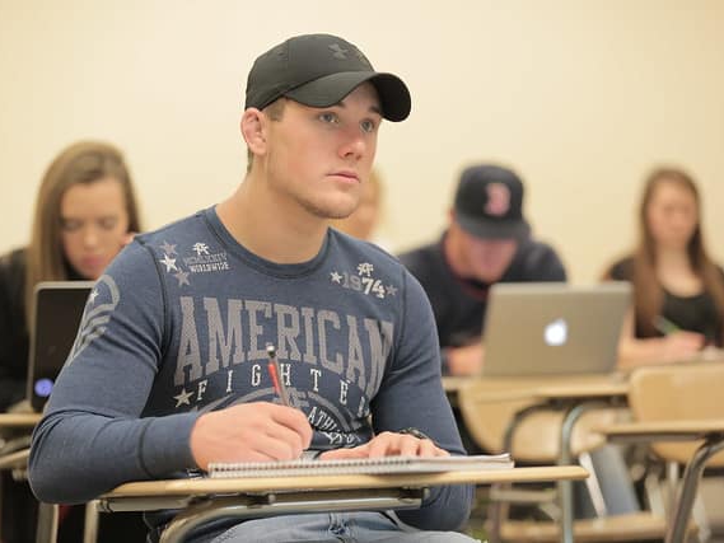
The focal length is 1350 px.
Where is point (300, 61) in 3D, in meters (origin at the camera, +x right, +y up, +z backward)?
(-0.09, 0.29, -1.89)

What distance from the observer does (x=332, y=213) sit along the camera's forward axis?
1.88 meters

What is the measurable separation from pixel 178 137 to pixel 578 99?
254 cm

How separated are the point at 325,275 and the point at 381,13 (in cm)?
75

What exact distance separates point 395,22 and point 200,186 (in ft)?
4.74

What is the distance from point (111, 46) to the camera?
10.2 feet

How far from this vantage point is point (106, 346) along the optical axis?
1763 millimetres

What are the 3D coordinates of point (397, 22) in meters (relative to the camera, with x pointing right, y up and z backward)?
(0.07, 0.50, -2.72)

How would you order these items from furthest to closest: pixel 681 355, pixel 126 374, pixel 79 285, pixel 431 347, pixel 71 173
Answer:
pixel 681 355
pixel 71 173
pixel 79 285
pixel 431 347
pixel 126 374

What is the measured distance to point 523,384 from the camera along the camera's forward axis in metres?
3.94

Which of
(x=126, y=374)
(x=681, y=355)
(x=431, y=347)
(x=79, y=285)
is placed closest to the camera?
(x=126, y=374)

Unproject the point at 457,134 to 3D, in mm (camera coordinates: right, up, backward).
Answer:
(407, 586, -5759)

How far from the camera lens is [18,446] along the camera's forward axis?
2.68 metres

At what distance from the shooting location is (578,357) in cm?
393

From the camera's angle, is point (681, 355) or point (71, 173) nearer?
point (71, 173)

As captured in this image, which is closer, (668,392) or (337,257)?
(337,257)

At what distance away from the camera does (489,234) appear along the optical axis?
455 centimetres

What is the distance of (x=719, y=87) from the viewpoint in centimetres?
614

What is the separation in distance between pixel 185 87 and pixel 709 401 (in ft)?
4.82

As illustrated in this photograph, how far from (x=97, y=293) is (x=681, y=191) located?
154 inches

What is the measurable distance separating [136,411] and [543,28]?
454 cm

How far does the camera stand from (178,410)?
1866mm

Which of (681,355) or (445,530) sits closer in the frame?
(445,530)
